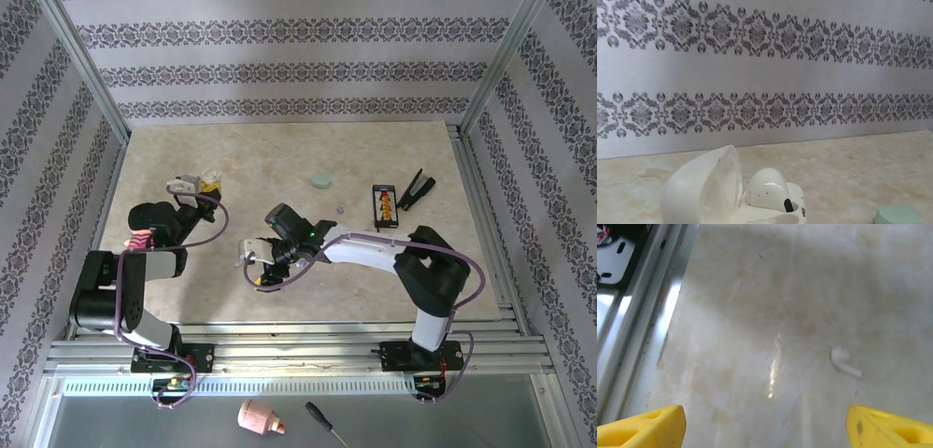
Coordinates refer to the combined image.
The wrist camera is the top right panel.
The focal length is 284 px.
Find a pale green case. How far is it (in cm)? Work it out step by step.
Location: (897, 220)
Edge pixels: (873, 221), (920, 221)
Size in pixels = 920 − 873 = 47 px
Physical size ≈ 6.0 cm
Depth = focal length × physical size / size in pixels = 284 × 6.0 / 47 = 36.3 cm
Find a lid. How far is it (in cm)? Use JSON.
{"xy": [704, 202], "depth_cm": 6.7}
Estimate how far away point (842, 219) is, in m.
0.395
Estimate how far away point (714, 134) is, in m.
0.506
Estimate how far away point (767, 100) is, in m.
0.523
